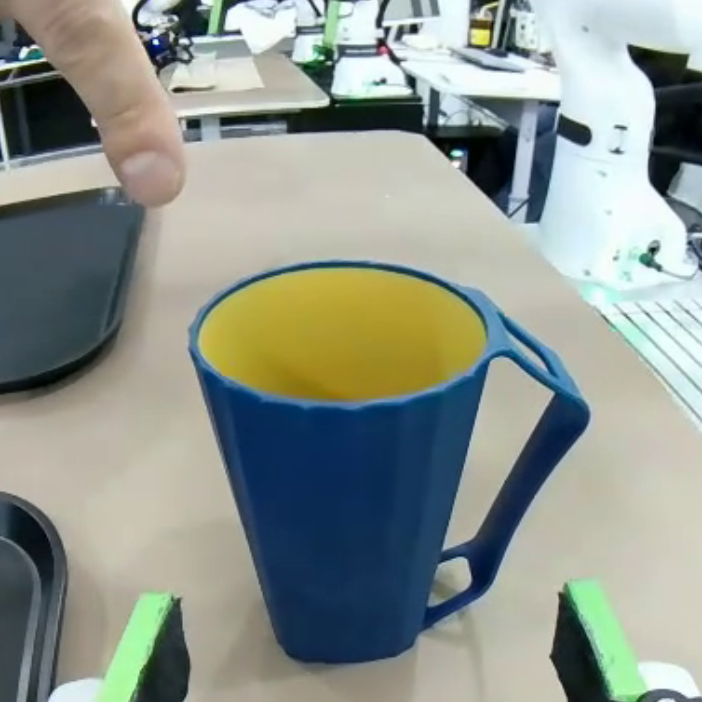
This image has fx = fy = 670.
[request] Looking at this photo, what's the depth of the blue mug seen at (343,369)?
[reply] 21.9 cm
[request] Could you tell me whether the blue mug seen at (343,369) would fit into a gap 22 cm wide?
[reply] yes
